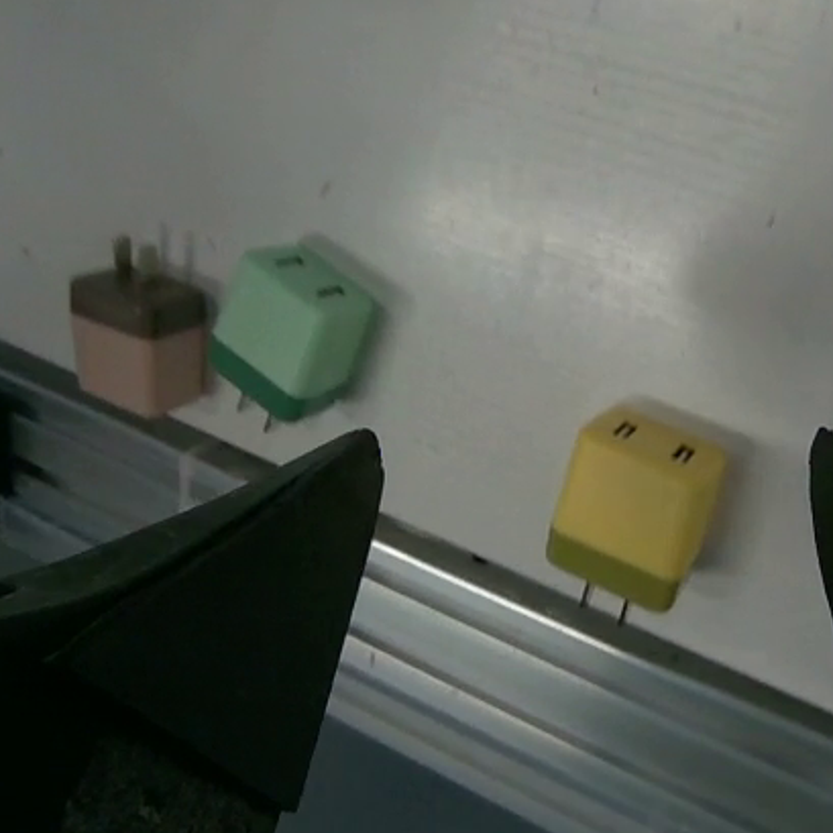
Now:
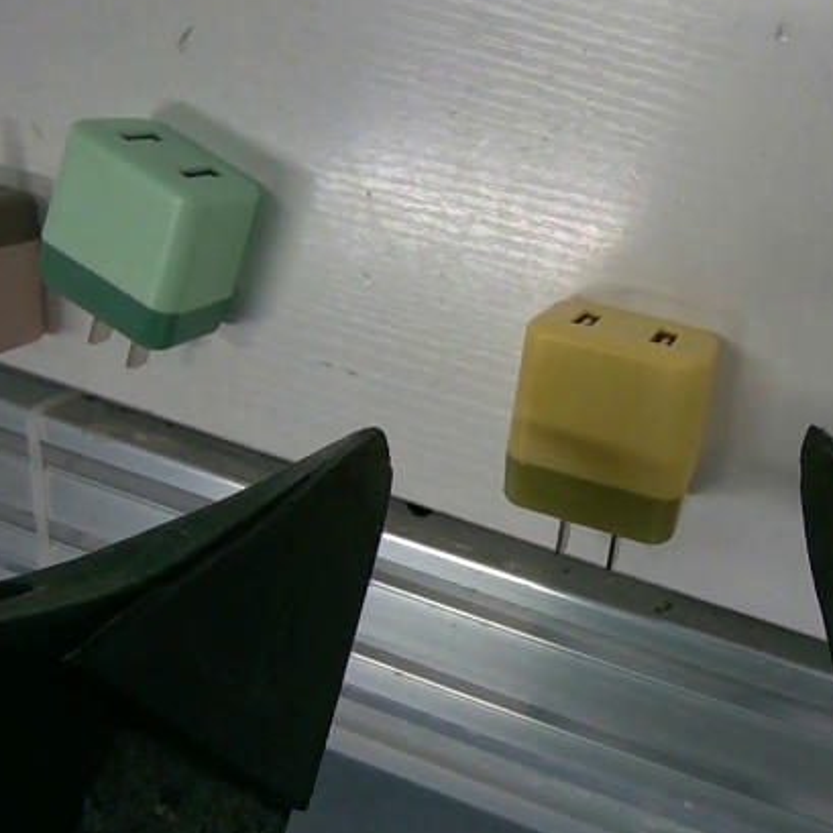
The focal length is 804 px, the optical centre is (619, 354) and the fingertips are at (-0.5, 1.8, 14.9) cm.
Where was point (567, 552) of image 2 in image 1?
[591, 606]
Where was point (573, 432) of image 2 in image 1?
[603, 517]
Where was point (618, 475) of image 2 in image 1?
[634, 554]
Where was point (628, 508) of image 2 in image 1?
[640, 580]
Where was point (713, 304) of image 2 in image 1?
[726, 427]
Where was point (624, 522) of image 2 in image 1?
[636, 590]
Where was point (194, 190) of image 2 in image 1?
[326, 306]
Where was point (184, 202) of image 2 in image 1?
[318, 316]
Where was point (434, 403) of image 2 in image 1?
[497, 479]
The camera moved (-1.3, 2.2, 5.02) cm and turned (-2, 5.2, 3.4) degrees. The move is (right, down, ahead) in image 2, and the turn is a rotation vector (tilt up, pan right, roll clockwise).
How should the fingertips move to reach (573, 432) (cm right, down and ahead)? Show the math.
Match in image 1: (603, 517)
Lens distortion: small
Without the rotation = (603, 517) rotated by (2, -5.2, -3.4) degrees = (539, 492)
Disparity in y = 492 - 432 = 60 px
Pixels from centre = 492 - 354 = 138 px
Depth = (focal length × move down - pixels from centre × move ahead) / disparity = (804 × 2.2 - 138 × 5.02) / 60 = (1768.8 - 692.76) / 60 = 1076.04 / 60 = 17.9 cm
Right of the camera = (x - centre x) × depth / focal length = (573 - 619) × 17.9 / 804 = -1.0 cm
Down from the camera = (y - centre y) × depth / focal length = (432 - 354) × 17.9 / 804 = 1.7 cm
Offset = (right, down, depth) - fingertips = (-1.0, 1.7, 17.9) - (-0.5, 1.8, 14.9) = (-0.5, -0.1, 3.0) cm
Is that point where the fingertips would close? no
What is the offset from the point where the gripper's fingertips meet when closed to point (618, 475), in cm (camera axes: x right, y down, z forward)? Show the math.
Match in image 1: (634, 554)
Lens distortion: small
Without the rotation = (634, 554) rotated by (2, -5.2, -3.4) degrees = (572, 526)
Disparity in y = 526 - 475 = 51 px
Pixels from centre = 526 - 354 = 172 px
Depth = (focal length × move down - pixels from centre × move ahead) / disparity = (804 × 2.2 - 172 × 5.02) / 51 = (1768.8 - 863.44) / 51 = 905.36 / 51 = 17.8 cm
Right of the camera = (x - centre x) × depth / focal length = (618 - 619) × 17.8 / 804 = 0.0 cm
Down from the camera = (y - centre y) × depth / focal length = (475 - 354) × 17.8 / 804 = 2.7 cm
Offset = (right, down, depth) - fingertips = (0.0, 2.7, 17.8) - (-0.5, 1.8, 14.9) = (0.5, 0.9, 2.9) cm
Is that point where the fingertips would close? no
